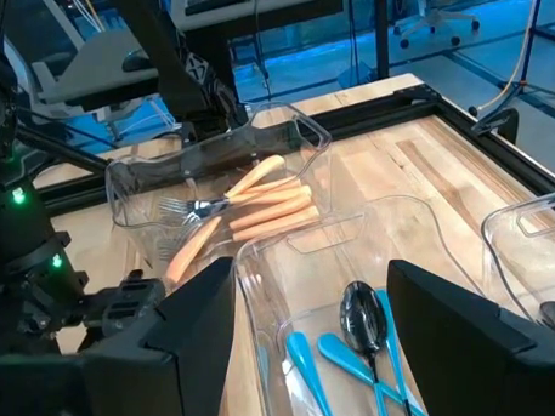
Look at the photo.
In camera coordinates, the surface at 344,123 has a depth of 0.657 metres.
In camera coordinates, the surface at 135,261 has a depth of 0.508 metres.
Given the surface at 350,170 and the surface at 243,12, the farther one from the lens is the surface at 243,12.
